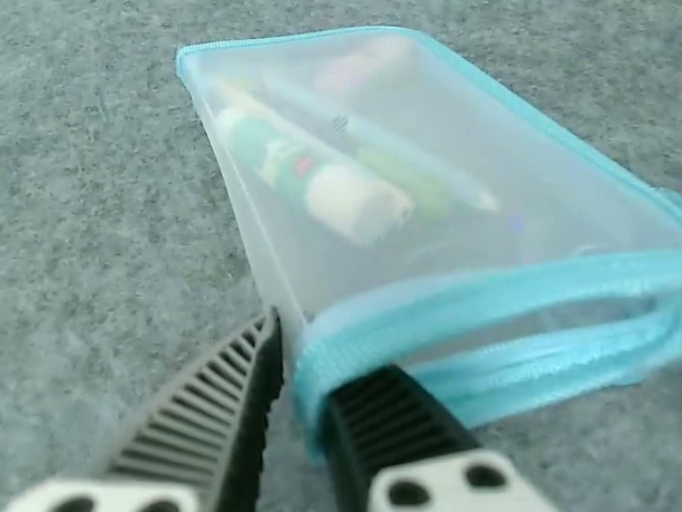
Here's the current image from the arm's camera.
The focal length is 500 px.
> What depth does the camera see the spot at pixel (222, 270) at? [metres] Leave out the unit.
0.197
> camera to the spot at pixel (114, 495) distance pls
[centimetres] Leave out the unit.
6.6
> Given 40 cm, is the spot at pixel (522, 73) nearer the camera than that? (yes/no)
Yes.
